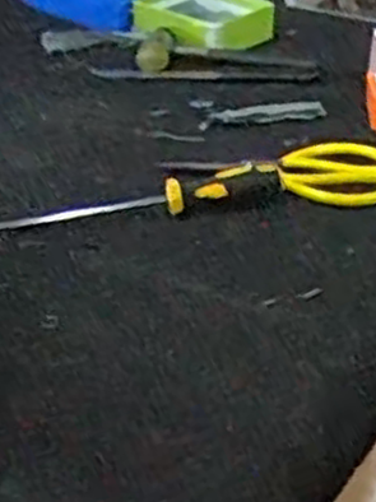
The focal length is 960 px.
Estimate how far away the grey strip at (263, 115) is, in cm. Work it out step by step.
Edges: (201, 121), (327, 111)
True size ≈ 13.4 cm
Size in the image = √((327 - 201)² + (121 - 111)²) = 126 px
Distance = focal length · true size / size in the image = 960 · 13.4 / 126 = 102.1 cm
